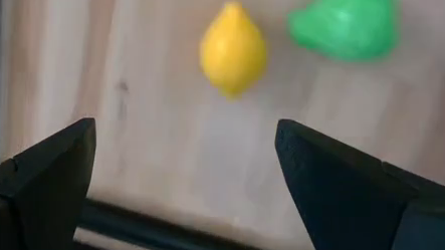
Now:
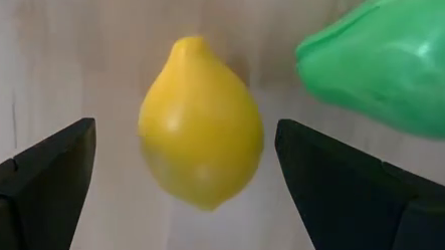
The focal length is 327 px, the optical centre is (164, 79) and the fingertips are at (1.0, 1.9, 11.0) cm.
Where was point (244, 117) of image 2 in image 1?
[259, 49]
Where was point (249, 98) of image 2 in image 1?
[262, 38]
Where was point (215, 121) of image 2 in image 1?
[244, 49]
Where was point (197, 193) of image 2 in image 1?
[228, 85]
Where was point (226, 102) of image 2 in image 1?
[250, 39]
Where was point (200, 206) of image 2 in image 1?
[229, 92]
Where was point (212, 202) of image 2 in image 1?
[235, 90]
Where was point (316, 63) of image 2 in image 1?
[299, 22]
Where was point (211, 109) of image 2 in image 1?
[243, 42]
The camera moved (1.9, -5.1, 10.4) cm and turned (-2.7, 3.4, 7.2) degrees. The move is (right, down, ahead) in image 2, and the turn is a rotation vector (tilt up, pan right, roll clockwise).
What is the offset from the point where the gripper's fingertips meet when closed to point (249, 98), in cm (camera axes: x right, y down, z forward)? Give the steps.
Same point in image 1: (262, 38)
Lens distortion: small
Without the rotation = (262, 38) rotated by (2.7, -3.4, -7.2) degrees = (235, 12)
Parallax in y = 12 − 98 = -86 px
Pixels from centre = 12 − 79 = -67 px
Depth = (focal length × move down − pixels from centre × move ahead) ÷ parallax = (327 × (-5.1) − (-67) × 10.4) ÷ (-86) = (-1667.7 − (-696.8)) ÷ (-86) = -970.9 ÷ (-86) = 11.3 cm
Right of the camera = (x − centre x) × depth ÷ focal length = (249 − 164) × 11.3 ÷ 327 = 2.9 cm
Down from the camera = (y − centre y) × depth ÷ focal length = (98 − 79) × 11.3 ÷ 327 = 0.7 cm
Offset = (right, down, depth) − fingertips = (2.9, 0.7, 11.3) − (1.0, 1.9, 11.0) = (1.9, -1.2, 0.3) cm
Between the fingers? maybe
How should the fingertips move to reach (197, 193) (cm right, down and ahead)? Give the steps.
Same point in image 1: (228, 85)
Lens distortion: small
Without the rotation = (228, 85) rotated by (2.7, -3.4, -7.2) degrees = (207, 63)
Parallax in y = 63 − 193 = -130 px
Pixels from centre = 63 − 79 = -16 px
Depth = (focal length × move down − pixels from centre × move ahead) ÷ parallax = (327 × (-5.1) − (-16) × 10.4) ÷ (-130) = (-1667.7 − (-166.4)) ÷ (-130) = -1501.3 ÷ (-130) = 11.5 cm
Right of the camera = (x − centre x) × depth ÷ focal length = (197 − 164) × 11.5 ÷ 327 = 1.2 cm
Down from the camera = (y − centre y) × depth ÷ focal length = (193 − 79) × 11.5 ÷ 327 = 4.0 cm
Offset = (right, down, depth) − fingertips = (1.2, 4.0, 11.5) − (1.0, 1.9, 11.0) = (0.2, 2.1, 0.5) cm
Between the fingers? no
